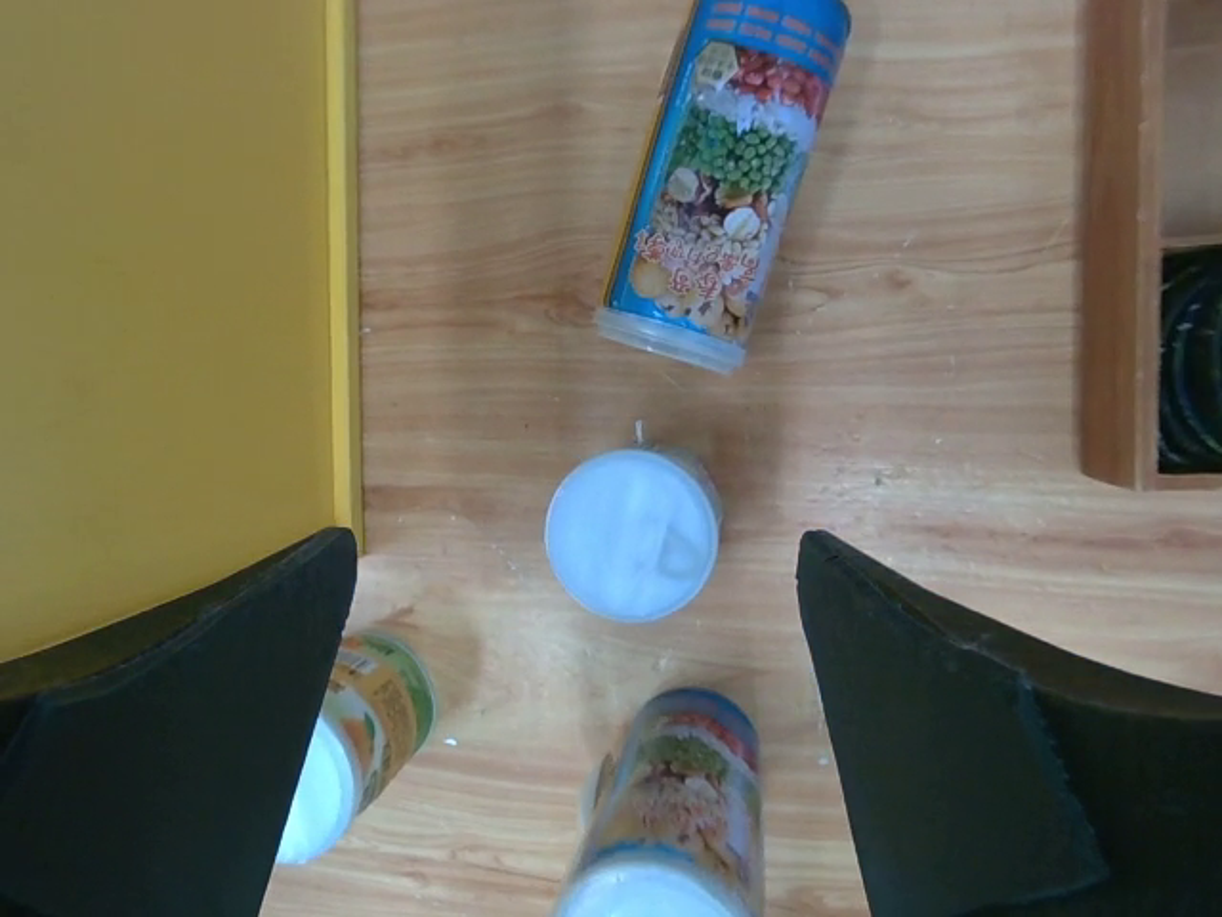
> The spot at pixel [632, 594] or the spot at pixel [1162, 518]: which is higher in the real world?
The spot at pixel [632, 594]
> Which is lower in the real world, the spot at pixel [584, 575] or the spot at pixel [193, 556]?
The spot at pixel [584, 575]
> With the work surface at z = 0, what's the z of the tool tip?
8.2 inches
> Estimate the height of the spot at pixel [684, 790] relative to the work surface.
3.8 inches
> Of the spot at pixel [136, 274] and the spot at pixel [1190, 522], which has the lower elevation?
The spot at pixel [1190, 522]
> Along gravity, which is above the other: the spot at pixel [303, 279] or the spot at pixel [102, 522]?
The spot at pixel [102, 522]
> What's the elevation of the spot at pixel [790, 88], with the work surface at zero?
2.3 inches
